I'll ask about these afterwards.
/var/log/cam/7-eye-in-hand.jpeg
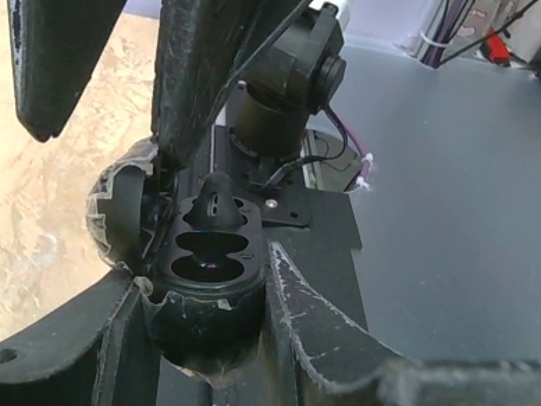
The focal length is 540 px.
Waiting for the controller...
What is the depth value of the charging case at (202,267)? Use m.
Roughly 0.112m.

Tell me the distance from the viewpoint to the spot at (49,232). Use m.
Roughly 0.386m.

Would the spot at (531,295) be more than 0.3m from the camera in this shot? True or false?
True.

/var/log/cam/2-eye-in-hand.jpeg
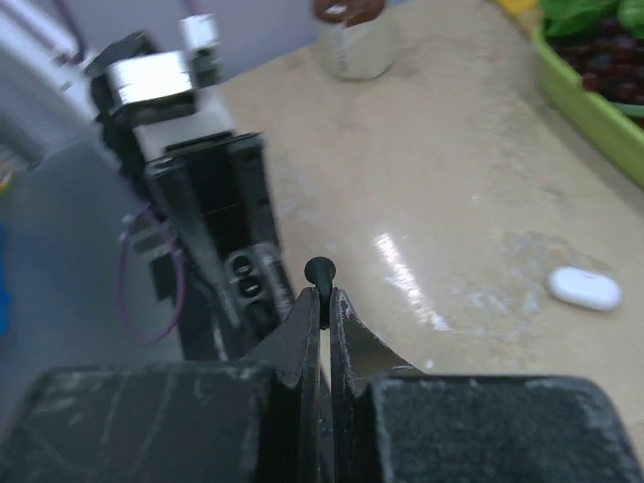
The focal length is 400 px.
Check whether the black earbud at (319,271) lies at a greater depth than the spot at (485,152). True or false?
False.

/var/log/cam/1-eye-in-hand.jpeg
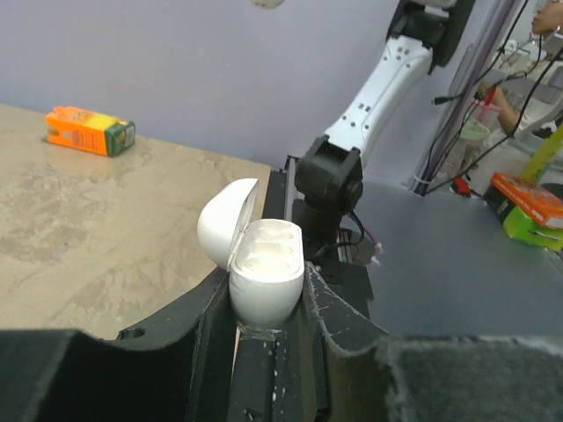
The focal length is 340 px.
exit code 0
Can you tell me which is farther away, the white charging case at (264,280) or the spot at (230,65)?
The spot at (230,65).

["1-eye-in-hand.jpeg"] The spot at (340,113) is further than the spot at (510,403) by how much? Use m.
Roughly 0.679m.

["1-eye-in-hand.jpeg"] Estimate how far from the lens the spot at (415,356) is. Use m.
Roughly 0.033m.

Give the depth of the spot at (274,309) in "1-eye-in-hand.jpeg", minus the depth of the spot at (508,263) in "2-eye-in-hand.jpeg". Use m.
-0.351m.

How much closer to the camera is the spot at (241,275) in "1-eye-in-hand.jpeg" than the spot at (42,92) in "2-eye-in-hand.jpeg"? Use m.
0.266m.

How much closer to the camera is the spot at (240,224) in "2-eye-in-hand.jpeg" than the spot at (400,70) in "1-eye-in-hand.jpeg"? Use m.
0.156m.

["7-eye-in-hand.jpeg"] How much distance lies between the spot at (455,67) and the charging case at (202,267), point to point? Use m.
Roughly 0.734m.

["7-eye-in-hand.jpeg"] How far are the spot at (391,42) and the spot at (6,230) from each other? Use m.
Roughly 0.569m.

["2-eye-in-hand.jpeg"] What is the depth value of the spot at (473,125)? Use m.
Roughly 0.556m.

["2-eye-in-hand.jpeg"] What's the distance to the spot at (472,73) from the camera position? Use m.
Roughly 0.600m.

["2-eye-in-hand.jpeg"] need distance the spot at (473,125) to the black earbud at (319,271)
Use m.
Roughly 0.488m.

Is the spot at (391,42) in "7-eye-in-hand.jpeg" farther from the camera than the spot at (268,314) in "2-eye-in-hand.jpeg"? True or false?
True.

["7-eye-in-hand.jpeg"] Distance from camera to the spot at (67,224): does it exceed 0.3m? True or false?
True.

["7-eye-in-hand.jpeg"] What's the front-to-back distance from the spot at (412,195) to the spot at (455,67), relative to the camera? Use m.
Roughly 0.239m.

